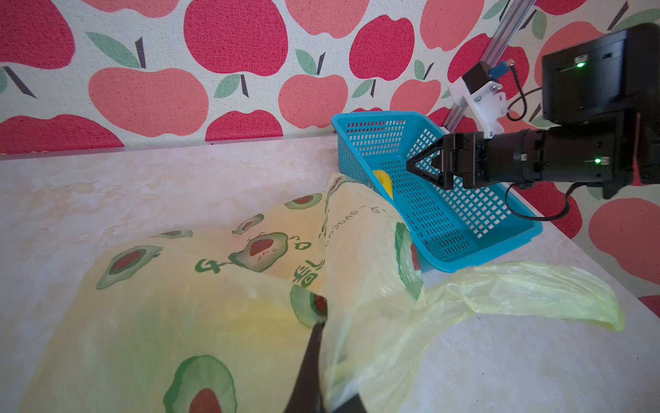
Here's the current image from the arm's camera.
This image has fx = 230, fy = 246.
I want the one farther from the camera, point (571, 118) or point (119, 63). point (119, 63)
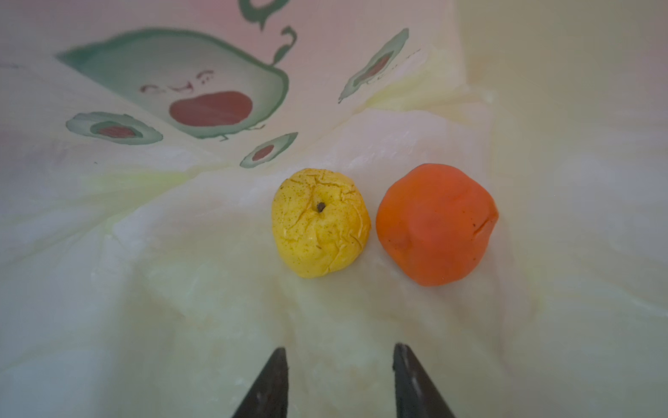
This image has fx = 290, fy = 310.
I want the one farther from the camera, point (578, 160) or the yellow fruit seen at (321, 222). point (578, 160)
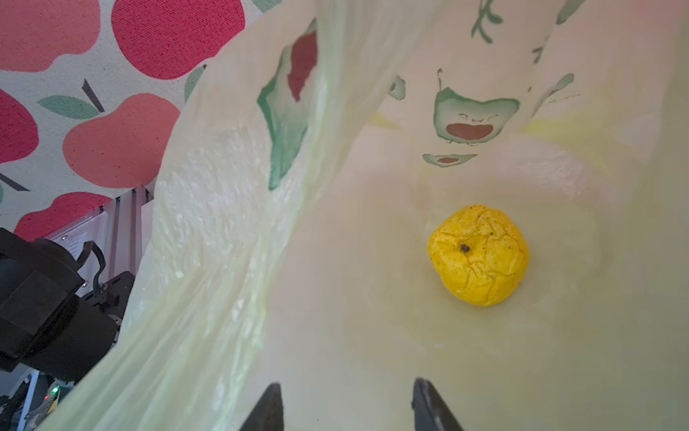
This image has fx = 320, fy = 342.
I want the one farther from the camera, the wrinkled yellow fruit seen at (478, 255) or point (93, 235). point (93, 235)
